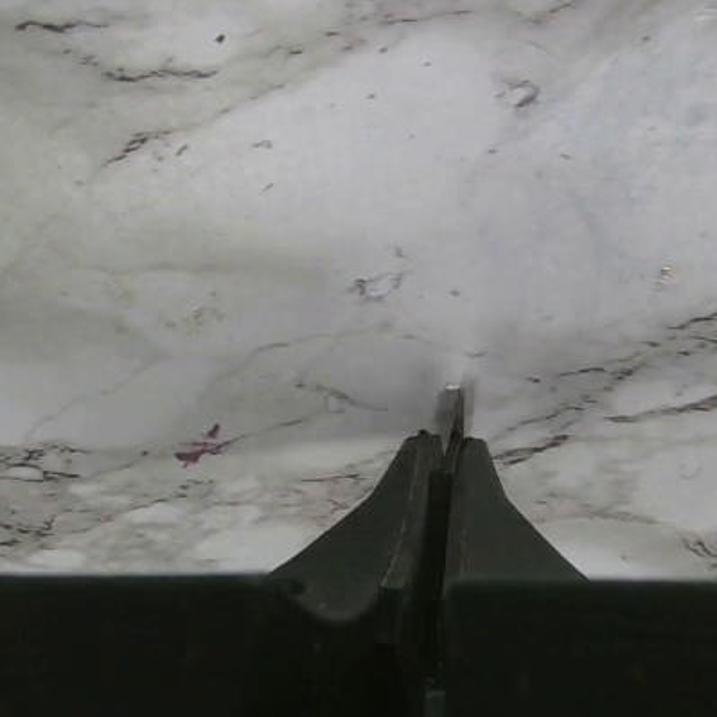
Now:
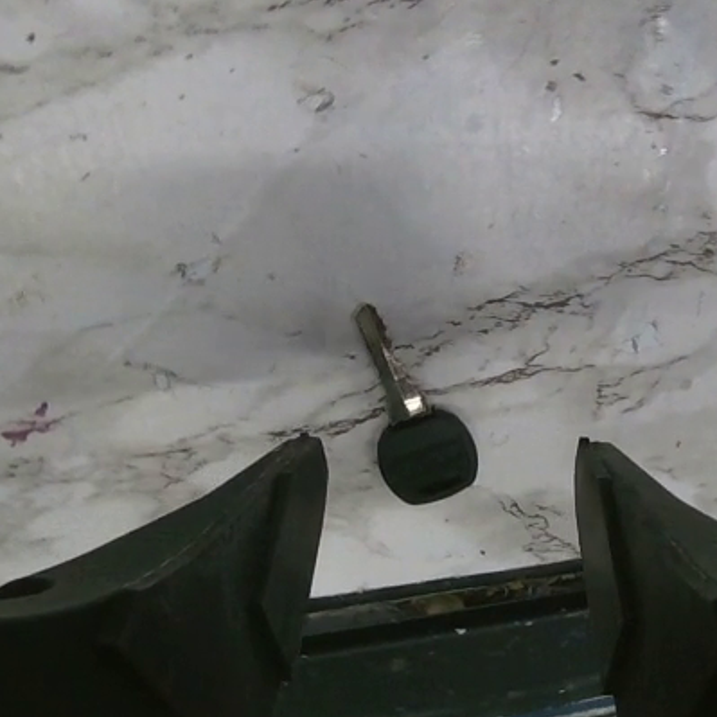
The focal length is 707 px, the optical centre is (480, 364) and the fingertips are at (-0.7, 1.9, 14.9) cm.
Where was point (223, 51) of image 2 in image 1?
[420, 42]
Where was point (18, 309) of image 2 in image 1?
[195, 329]
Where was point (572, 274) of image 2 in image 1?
out of view
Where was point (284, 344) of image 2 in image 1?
[464, 365]
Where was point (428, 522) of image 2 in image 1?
[604, 558]
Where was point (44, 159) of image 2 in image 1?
[227, 170]
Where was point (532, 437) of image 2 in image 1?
out of view
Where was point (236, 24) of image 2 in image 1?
[436, 10]
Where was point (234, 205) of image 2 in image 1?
[421, 216]
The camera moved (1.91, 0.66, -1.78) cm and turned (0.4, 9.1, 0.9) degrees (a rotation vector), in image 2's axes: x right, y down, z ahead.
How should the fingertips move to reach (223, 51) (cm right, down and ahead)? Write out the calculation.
Match in image 1: (420, 42)
Lens distortion: small
With the camera's turn undone = (420, 42) rotated by (-0.4, -9.1, -0.9) degrees = (300, 41)
Shift in x = 300 - 223 = 77 px
Pixels from centre = 300 - 480 = -180 px
Depth = (focal length · move right - pixels from centre · move ahead) / shift = (707 · 1.91 - (-180) · (-1.78)) / 77 = (1350.37 - 320.4) / 77 = 1029.97 / 77 = 13.4 cm
Right of the camera = (x - centre x) · depth / focal length = (223 - 480) · 13.4 / 707 = -4.9 cm
Down from the camera = (y - centre y) · depth / focal length = (51 - 364) · 13.4 / 707 = -5.9 cm
From the fingertips = (right, down, depth) - fingertips = (-4.9, -5.9, 13.4) - (-0.7, 1.9, 14.9) = (-4.2, -7.8, -1.5) cm
Between the fingers? no
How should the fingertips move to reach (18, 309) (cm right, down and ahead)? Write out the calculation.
Match in image 1: (195, 329)
Lens distortion: small, but there's too little parallax to triangulate reliably
Depth ≈ 15.0 cm
Right of the camera = (x - centre x) · depth / focal length = (18 - 480) · 15.0 / 707 = -9.8 cm
Down from the camera = (y - centre y) · depth / focal length = (309 - 364) · 15.0 / 707 = -1.2 cm
From the fingertips = (right, down, depth) - fingertips = (-9.8, -1.2, 15.0) - (-0.7, 1.9, 14.9) = (-9.1, -3.1, 0.1) cm
Between the fingers? no
